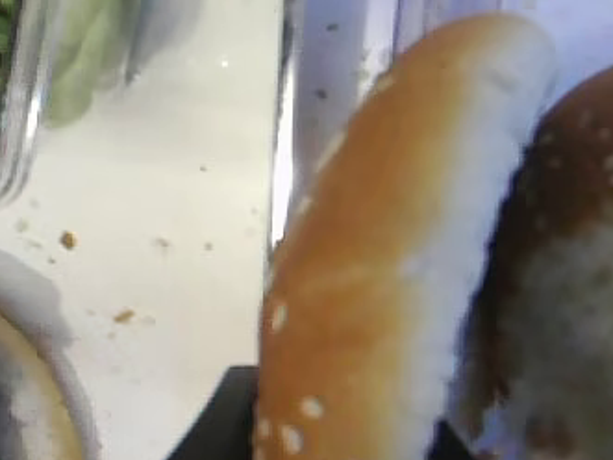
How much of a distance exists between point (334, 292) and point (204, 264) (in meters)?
0.125

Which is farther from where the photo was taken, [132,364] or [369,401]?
[132,364]

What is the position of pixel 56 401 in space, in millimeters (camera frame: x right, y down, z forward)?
(-58, 40, 214)

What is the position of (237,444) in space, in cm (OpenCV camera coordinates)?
(-0.7, 2.2, 9.7)

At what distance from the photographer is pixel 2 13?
175 mm

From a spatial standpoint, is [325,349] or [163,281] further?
[163,281]

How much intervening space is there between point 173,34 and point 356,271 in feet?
0.385

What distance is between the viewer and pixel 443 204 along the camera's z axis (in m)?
0.076

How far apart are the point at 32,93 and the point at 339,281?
0.077 metres

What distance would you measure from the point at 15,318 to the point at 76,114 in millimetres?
69

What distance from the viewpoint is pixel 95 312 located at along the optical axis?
0.689 feet

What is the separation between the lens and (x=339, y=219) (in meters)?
0.077

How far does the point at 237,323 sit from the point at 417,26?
76mm

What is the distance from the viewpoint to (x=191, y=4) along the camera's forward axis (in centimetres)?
17.6

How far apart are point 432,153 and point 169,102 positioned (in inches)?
4.57

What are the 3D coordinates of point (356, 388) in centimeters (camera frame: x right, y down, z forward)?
(0.4, 1.3, 7.4)

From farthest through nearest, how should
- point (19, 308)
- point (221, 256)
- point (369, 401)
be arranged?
point (19, 308)
point (221, 256)
point (369, 401)

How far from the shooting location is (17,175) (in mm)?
141

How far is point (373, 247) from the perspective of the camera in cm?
7.5

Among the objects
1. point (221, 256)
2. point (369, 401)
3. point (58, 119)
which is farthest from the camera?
point (221, 256)

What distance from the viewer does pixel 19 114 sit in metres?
0.134

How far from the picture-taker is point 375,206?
0.249ft

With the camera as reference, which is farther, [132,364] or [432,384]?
[132,364]
